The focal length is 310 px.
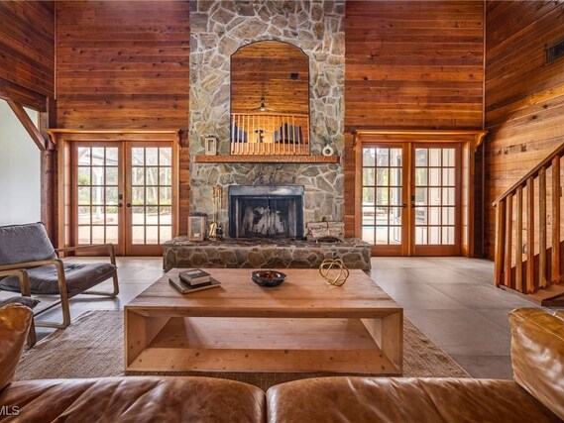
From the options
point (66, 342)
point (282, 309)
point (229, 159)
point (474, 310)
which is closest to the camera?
point (282, 309)

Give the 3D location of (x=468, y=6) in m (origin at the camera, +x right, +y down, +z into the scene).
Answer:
(3.23, -3.57, 5.48)

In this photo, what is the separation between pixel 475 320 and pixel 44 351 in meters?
3.38

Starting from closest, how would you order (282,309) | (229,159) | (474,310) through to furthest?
(282,309)
(474,310)
(229,159)

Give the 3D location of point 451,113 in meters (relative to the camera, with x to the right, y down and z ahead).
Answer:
(2.97, -1.73, 5.54)

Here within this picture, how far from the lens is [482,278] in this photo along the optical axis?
162 inches

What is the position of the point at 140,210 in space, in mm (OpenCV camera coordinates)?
(-2579, -17, 5447)

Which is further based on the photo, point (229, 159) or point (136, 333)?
point (229, 159)

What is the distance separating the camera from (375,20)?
17.8 feet

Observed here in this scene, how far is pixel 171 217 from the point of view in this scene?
17.8ft

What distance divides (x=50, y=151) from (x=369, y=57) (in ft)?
19.1

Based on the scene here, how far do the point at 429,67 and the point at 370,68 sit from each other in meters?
1.04

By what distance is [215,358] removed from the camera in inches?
71.6

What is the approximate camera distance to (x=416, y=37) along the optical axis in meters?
5.47

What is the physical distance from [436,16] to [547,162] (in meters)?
3.68

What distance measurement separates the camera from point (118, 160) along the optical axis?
538 centimetres

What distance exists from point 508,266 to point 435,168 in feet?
8.15

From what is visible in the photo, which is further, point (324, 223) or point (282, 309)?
point (324, 223)

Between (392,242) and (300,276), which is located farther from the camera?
(392,242)

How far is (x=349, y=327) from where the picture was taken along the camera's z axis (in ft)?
7.25

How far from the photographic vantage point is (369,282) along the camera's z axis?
225 cm

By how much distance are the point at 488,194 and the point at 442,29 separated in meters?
3.00

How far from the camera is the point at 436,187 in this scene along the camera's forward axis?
5672 millimetres
